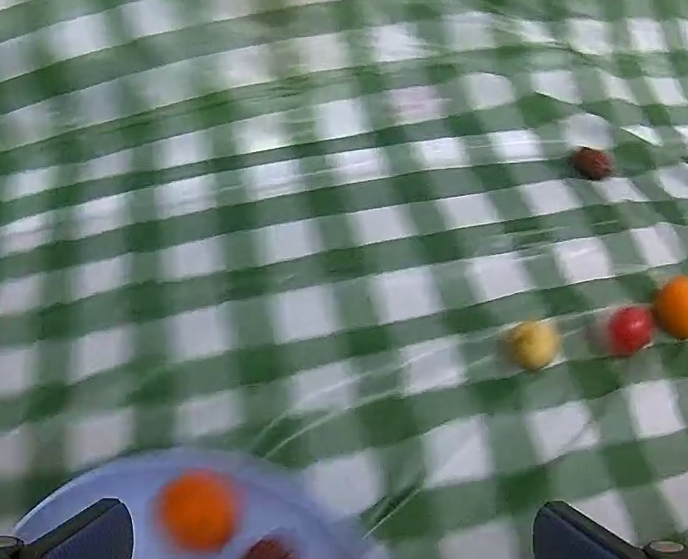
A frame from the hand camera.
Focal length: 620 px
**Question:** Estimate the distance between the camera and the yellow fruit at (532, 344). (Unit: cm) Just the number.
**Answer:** 32.2

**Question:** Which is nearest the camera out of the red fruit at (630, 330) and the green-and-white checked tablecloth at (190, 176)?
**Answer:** red fruit

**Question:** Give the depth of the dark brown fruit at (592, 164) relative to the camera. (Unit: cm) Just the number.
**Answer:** 42.5

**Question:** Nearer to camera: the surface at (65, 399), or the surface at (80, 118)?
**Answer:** surface at (65, 399)

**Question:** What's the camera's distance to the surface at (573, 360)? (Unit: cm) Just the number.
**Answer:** 33.1

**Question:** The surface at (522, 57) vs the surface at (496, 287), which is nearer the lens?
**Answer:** surface at (496, 287)

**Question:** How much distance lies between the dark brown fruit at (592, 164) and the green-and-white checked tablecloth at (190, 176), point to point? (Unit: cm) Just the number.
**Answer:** 29.3

